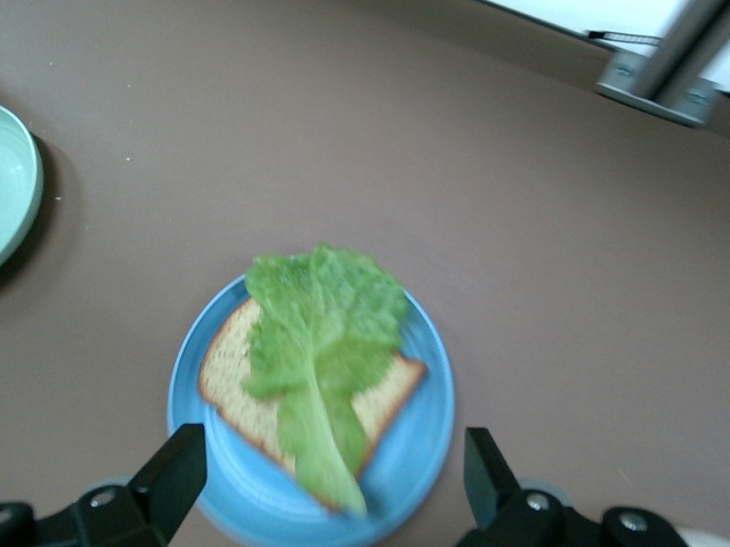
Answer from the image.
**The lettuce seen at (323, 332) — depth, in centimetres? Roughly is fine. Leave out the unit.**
28

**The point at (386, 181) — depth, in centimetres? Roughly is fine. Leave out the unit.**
37

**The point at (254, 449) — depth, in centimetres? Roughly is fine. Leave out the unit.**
29

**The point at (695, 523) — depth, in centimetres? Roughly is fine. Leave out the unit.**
27

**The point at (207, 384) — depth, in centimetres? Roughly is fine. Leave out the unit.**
30

